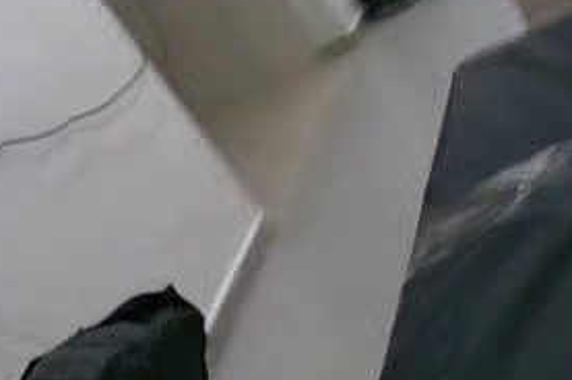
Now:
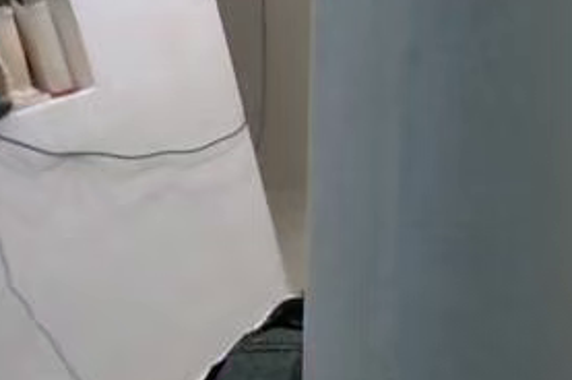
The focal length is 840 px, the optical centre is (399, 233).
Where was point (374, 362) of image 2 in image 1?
moved
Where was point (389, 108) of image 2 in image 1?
moved
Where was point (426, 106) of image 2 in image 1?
moved
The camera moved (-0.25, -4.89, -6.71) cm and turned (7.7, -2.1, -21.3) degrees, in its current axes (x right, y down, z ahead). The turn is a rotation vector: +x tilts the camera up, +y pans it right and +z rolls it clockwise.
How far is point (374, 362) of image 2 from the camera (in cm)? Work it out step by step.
Same point in image 1: it moved, so can't triangulate
Estimated depth ~ 6.2 cm
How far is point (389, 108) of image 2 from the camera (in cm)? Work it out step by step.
Same point in image 1: it moved, so can't triangulate
Estimated depth ~ 6.1 cm
